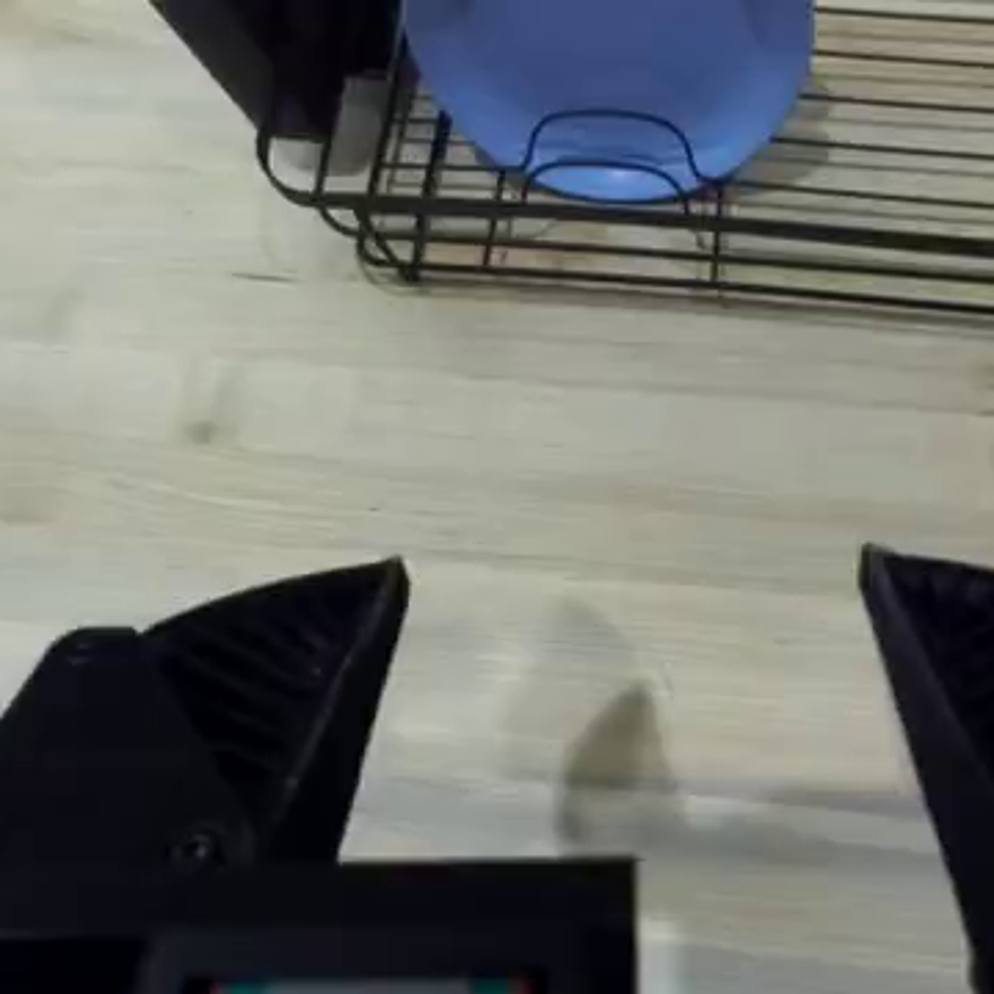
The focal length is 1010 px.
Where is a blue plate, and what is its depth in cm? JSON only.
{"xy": [608, 78], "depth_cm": 46.8}
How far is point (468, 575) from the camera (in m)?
0.46
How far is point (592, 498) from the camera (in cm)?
47.0
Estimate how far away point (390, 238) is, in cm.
50.6
